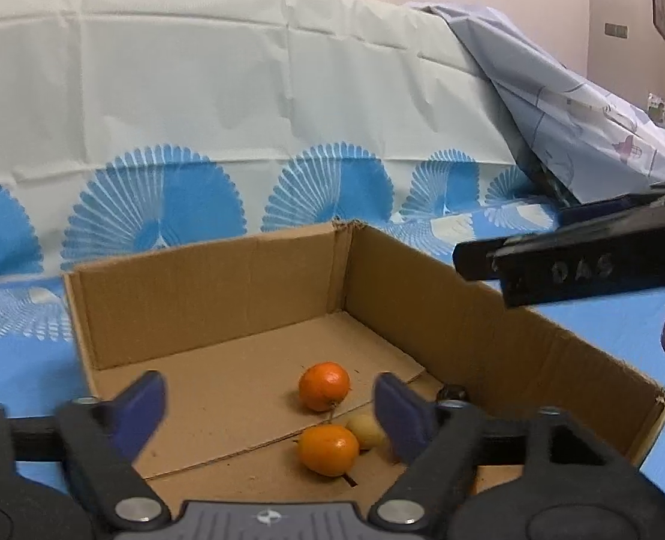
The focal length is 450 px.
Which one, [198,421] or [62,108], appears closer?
[198,421]

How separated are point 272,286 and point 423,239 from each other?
0.414 meters

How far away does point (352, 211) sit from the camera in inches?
30.65

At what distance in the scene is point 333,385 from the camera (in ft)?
1.085

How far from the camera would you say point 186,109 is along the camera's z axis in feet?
1.880

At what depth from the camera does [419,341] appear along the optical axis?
40.5 centimetres

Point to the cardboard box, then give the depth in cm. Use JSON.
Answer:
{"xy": [225, 291], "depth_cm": 39.5}

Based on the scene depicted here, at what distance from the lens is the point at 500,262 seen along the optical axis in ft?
0.572

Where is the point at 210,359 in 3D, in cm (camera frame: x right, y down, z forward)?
(-11.0, 8.2, 38.8)

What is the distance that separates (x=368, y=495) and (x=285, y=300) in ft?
0.716

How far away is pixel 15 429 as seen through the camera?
7.3 cm

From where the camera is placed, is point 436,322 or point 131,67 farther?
point 131,67

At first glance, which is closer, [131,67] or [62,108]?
[62,108]

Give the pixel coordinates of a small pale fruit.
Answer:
[368, 430]

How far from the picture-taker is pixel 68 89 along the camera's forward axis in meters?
0.466

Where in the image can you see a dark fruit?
(452, 392)

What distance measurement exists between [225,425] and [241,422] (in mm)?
13

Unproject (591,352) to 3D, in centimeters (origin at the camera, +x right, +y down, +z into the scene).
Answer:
(17.9, 5.5, 26.5)

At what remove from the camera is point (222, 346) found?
411 mm

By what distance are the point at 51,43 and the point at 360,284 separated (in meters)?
0.493
